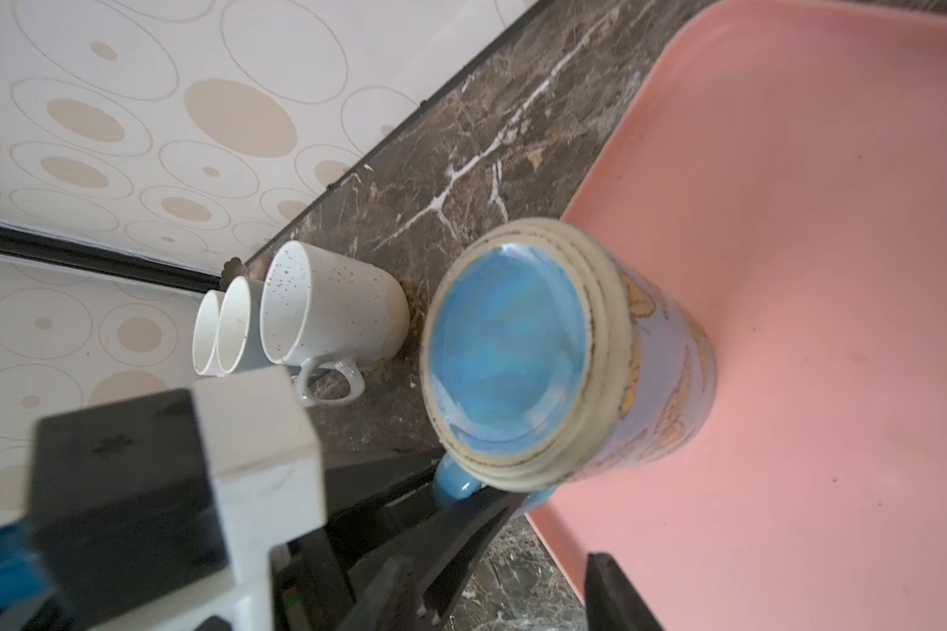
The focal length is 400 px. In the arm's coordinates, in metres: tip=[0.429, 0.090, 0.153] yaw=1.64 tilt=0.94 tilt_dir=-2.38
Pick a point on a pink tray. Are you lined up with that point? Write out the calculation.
Pink tray: pixel (829, 181)
Spot straight below the gripper: (679, 503)
Error right in the picture ≈ 0.075 m
Error up in the picture ≈ 0.129 m
Picture right, in the arm's axes = (cos(yaw), sin(yaw)) = (cos(1.64), sin(1.64)) = (-0.069, 0.998)
Picture up, in the arm's axes = (-sin(yaw), cos(yaw)) = (-0.998, -0.069)
Move = error right × picture right + error up × picture up = 0.075 × (-0.069, 0.998) + 0.129 × (-0.998, -0.069) = (-0.134, 0.066) m
Target = tip + move = (0.429, 0.090) + (-0.134, 0.066) = (0.295, 0.156) m
Distance to move = √((-0.134)² + 0.066²) = 0.149 m
Lined up (within 0.02 m)? 0.149 ≥ 0.02, so no
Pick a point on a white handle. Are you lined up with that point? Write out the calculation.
White handle: pixel (319, 362)
Spot straight below the gripper: (679, 503)
Error right in the picture ≈ -0.230 m
Error up in the picture ≈ 0.083 m
Picture right, in the arm's axes = (cos(yaw), sin(yaw)) = (cos(1.64), sin(1.64)) = (-0.069, 0.998)
Picture up, in the arm's axes = (-sin(yaw), cos(yaw)) = (-0.998, -0.069)
Move = error right × picture right + error up × picture up = -0.230 × (-0.069, 0.998) + 0.083 × (-0.998, -0.069) = (-0.067, -0.235) m
Target = tip + move = (0.429, 0.090) + (-0.067, -0.235) = (0.362, -0.145) m
Distance to move = √((-0.067)² + (-0.235)²) = 0.244 m
Lined up (within 0.02 m)? 0.244 ≥ 0.02, so no
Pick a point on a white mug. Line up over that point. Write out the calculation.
White mug: pixel (335, 308)
Spot straight below the gripper: (679, 503)
Error right in the picture ≈ -0.207 m
Error up in the picture ≈ 0.118 m
Picture right, in the arm's axes = (cos(yaw), sin(yaw)) = (cos(1.64), sin(1.64)) = (-0.069, 0.998)
Picture up, in the arm's axes = (-sin(yaw), cos(yaw)) = (-0.998, -0.069)
Move = error right × picture right + error up × picture up = -0.207 × (-0.069, 0.998) + 0.118 × (-0.998, -0.069) = (-0.103, -0.215) m
Target = tip + move = (0.429, 0.090) + (-0.103, -0.215) = (0.326, -0.125) m
Distance to move = √((-0.103)² + (-0.215)²) = 0.238 m
Lined up before moving (within 0.02 m)? 0.238 ≥ 0.02, so no
